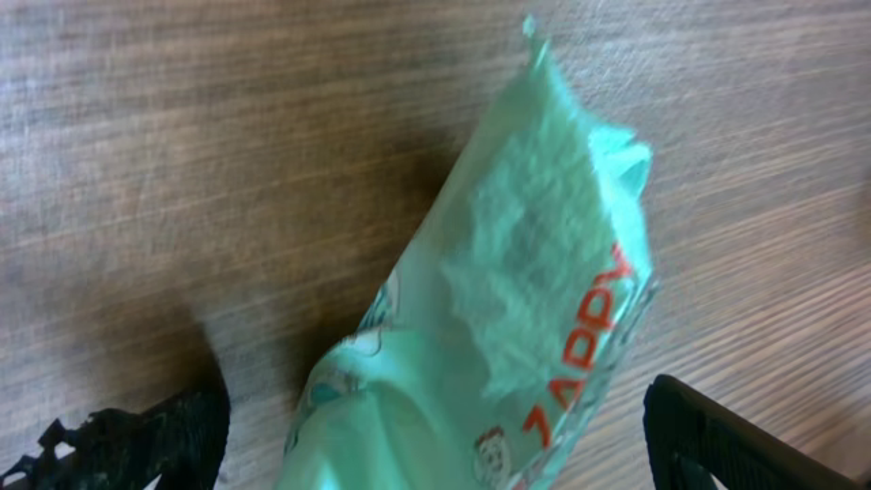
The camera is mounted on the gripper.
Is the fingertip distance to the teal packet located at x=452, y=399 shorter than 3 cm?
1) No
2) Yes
2
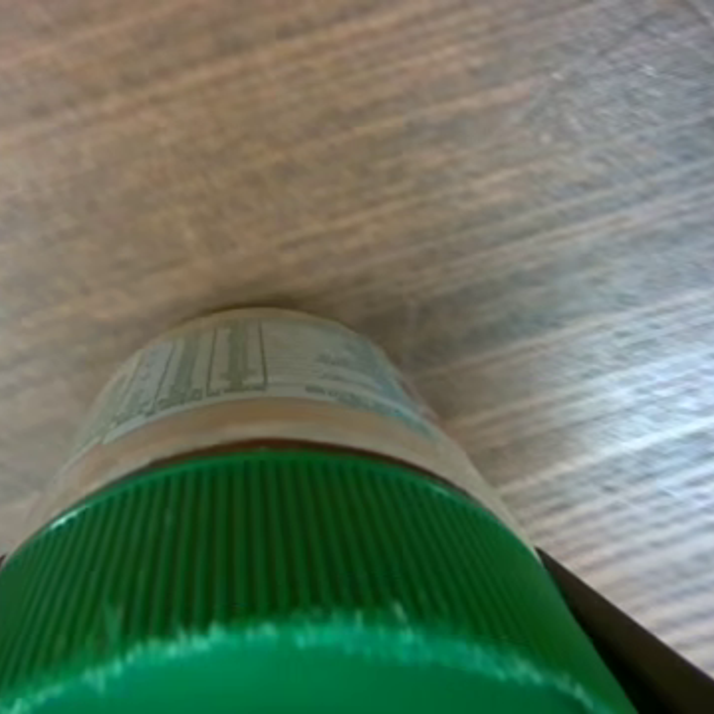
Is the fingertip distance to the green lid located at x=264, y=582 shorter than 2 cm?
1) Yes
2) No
2
